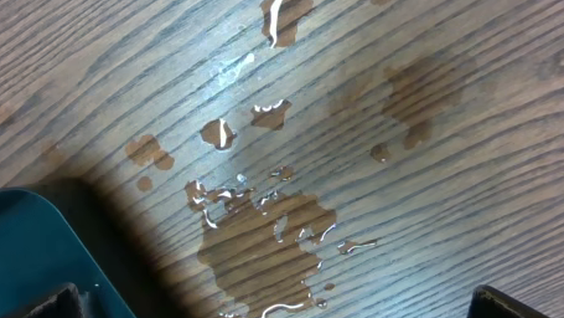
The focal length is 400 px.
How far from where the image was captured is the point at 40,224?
0.743ft

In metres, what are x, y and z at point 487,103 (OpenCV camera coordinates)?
(0.103, -0.028, 0.203)

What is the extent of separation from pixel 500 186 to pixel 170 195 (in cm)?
17.7

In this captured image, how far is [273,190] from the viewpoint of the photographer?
0.219 meters

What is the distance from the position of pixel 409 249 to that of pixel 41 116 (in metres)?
0.215

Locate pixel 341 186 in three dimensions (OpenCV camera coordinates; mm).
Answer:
(32, 15, 217)

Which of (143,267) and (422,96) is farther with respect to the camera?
(143,267)

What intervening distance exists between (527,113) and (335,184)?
0.102 metres

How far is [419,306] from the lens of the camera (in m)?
0.230

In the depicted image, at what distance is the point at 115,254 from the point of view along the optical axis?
8.24 inches

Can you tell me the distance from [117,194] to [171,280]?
2.34 inches

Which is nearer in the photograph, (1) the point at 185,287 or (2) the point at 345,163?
(2) the point at 345,163

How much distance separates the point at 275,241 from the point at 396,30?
0.127m

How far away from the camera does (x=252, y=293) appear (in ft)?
0.768

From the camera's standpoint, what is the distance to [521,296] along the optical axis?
8.88 inches

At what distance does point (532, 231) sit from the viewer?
217 millimetres

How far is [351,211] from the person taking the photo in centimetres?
21.9

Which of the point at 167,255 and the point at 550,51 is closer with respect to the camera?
the point at 550,51

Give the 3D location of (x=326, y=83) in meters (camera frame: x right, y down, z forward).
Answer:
(0.022, -0.038, 0.205)

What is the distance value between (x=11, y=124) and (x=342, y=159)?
183mm

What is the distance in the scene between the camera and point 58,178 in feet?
0.736
